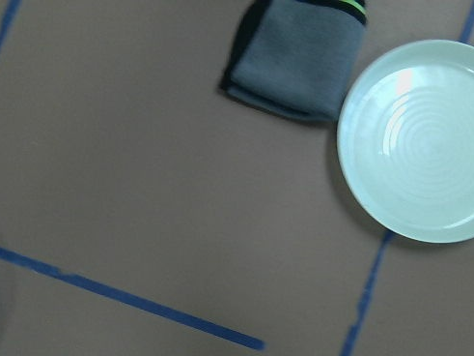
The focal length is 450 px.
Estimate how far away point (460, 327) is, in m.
0.418
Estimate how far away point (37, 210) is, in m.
0.402
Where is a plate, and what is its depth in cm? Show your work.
Pixel: (439, 131)
Edges: (438, 40), (438, 242)
Span in pixels = 242 - 40 = 202 px
Real span ≈ 19.2 cm
Distance from the camera = focal length * real span / span in pixels = 450 * 19.2 / 202 = 42.8 cm
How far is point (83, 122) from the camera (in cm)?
40.8
